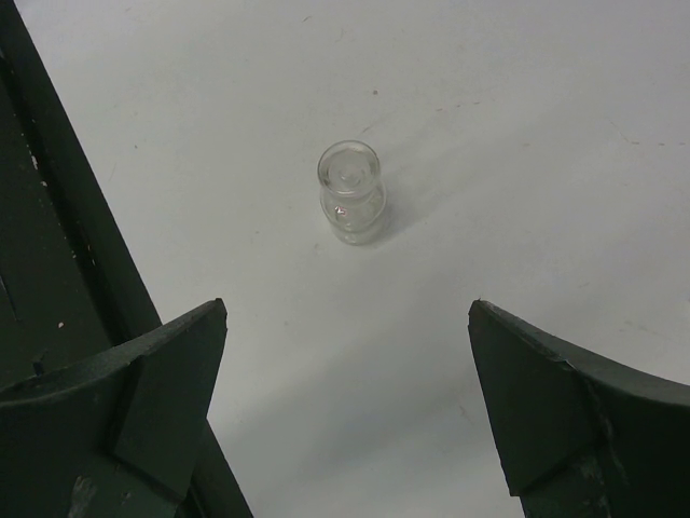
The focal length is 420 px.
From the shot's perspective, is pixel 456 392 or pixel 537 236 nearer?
pixel 456 392

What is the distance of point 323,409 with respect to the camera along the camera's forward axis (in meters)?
0.31

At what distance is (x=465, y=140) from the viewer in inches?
13.67

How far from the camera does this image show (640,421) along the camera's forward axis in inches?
2.41

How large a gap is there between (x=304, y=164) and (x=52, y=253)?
226 millimetres

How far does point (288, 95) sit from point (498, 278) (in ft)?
0.78

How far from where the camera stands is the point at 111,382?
79 millimetres

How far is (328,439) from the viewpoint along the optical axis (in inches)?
11.82

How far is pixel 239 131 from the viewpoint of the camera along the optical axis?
36.9 centimetres

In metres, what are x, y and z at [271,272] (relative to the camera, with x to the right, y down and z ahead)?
(-0.062, 0.009, 0.335)

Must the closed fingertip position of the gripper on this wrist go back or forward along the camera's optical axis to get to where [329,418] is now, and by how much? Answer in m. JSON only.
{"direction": "forward", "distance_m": 0.154}

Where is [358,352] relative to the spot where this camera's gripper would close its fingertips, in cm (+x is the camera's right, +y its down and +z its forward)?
(0.8, 5.0, 16.4)

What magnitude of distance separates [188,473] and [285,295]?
0.712 ft

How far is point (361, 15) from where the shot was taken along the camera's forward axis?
1.274ft

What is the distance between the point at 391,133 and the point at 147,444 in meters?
0.31

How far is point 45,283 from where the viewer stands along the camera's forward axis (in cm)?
34.6

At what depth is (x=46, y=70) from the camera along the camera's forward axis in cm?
40.7

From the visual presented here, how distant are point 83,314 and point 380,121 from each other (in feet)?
0.95

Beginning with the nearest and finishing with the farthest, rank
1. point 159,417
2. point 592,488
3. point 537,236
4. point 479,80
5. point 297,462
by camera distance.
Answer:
1. point 592,488
2. point 159,417
3. point 297,462
4. point 537,236
5. point 479,80

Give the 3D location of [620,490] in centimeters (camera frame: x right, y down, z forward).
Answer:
(4.5, 3.8, 6.9)

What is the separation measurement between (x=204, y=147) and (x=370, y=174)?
0.19 meters

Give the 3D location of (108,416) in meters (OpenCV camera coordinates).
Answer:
(-0.045, 0.029, 0.077)

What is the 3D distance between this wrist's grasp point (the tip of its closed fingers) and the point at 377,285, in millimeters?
176

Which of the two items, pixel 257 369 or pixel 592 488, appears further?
pixel 257 369

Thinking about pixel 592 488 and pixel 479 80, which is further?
pixel 479 80

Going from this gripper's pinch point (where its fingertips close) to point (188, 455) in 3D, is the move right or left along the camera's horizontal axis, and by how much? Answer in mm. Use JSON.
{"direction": "left", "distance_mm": 43}

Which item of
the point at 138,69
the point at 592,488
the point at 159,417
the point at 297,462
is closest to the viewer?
the point at 592,488
